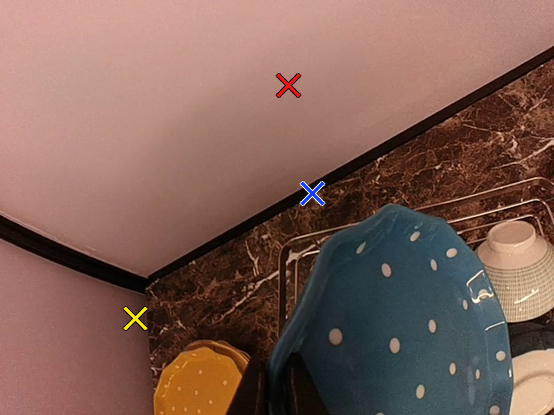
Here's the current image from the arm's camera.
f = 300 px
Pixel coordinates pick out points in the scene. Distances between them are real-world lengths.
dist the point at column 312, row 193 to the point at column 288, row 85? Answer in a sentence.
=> It's about 19.4 centimetres.
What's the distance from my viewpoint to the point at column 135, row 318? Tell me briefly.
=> Roughly 59.5 centimetres.
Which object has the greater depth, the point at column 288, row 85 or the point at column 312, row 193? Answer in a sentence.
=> The more distant is the point at column 312, row 193.
